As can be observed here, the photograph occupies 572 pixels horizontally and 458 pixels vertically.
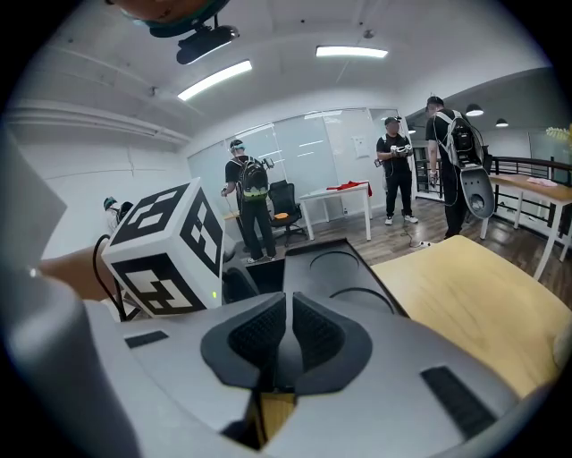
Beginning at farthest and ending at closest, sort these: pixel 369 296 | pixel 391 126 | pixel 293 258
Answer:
pixel 391 126 > pixel 293 258 > pixel 369 296

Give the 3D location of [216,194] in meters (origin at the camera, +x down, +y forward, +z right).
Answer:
(-0.796, 2.945, -1.710)

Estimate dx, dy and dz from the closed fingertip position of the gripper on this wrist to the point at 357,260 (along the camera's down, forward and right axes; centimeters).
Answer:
(0.2, 10.5, 12.2)

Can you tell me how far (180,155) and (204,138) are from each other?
0.785m

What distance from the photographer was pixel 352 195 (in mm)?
2807

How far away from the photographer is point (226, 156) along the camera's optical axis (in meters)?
2.694

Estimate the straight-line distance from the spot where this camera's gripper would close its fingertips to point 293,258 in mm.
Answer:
160

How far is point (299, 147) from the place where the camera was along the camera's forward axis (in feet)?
8.528

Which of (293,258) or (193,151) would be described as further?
(193,151)

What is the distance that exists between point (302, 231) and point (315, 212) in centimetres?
57.5

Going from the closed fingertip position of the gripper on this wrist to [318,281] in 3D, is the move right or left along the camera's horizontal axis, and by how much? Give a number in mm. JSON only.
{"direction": "right", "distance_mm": 52}

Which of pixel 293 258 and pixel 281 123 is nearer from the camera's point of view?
pixel 293 258

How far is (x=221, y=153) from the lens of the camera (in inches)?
105.08

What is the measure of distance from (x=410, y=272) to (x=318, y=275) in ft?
0.733

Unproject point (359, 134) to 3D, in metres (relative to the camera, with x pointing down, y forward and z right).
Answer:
(-2.067, 2.446, 1.565)

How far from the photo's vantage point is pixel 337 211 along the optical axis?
9.628 ft

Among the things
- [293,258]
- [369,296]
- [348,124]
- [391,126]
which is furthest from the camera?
[348,124]

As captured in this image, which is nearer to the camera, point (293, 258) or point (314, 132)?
point (293, 258)

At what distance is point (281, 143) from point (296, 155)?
15.56 inches

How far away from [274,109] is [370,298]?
3.479 m

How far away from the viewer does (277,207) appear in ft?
8.310

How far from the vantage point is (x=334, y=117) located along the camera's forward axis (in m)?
2.369

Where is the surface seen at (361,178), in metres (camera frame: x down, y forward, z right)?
(-1.111, 2.724, 1.625)

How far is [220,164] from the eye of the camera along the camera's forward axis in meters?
2.740

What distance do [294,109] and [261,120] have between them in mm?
748

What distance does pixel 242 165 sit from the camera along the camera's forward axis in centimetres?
149.2

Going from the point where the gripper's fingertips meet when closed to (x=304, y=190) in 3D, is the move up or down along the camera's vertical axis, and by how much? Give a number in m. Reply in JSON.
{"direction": "up", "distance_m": 0.877}
